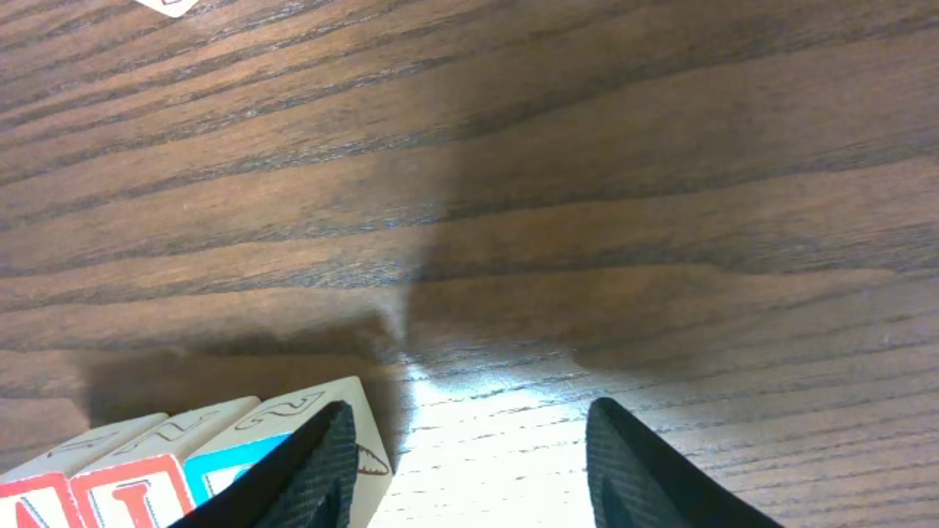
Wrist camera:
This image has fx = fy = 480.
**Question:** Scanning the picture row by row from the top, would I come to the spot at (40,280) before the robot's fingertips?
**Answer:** yes

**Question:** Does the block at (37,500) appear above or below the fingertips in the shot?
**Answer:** below

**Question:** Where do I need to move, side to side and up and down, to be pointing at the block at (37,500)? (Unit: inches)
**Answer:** left 3.8 inches, down 0.9 inches

